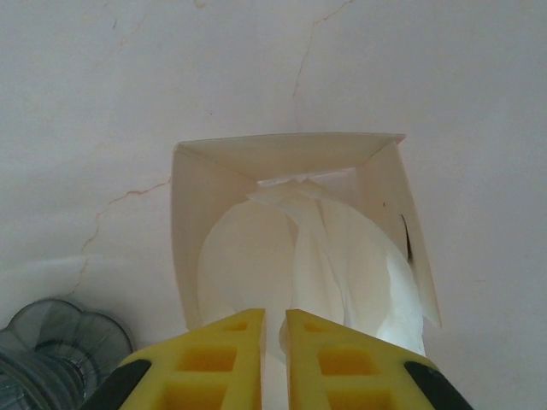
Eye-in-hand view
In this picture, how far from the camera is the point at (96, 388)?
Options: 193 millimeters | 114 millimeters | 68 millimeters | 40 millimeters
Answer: 193 millimeters
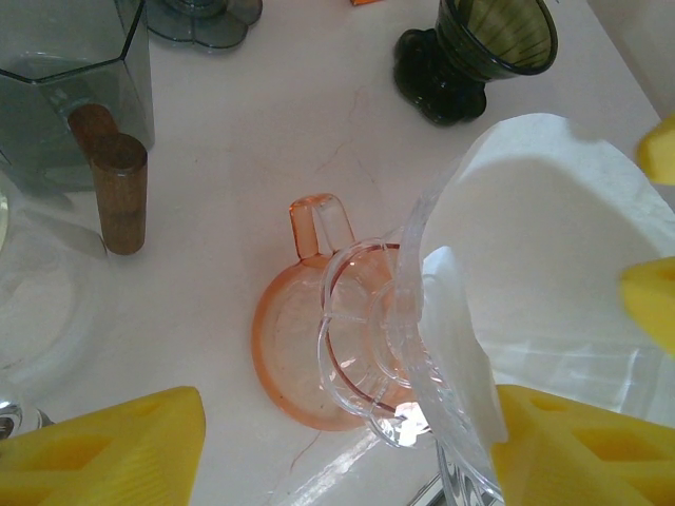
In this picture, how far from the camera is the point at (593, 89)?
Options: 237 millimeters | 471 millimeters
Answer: 471 millimeters
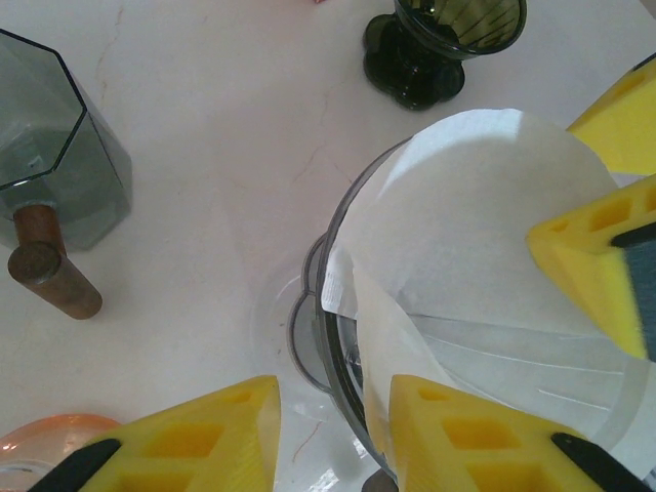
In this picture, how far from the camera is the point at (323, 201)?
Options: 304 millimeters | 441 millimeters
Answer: 304 millimeters
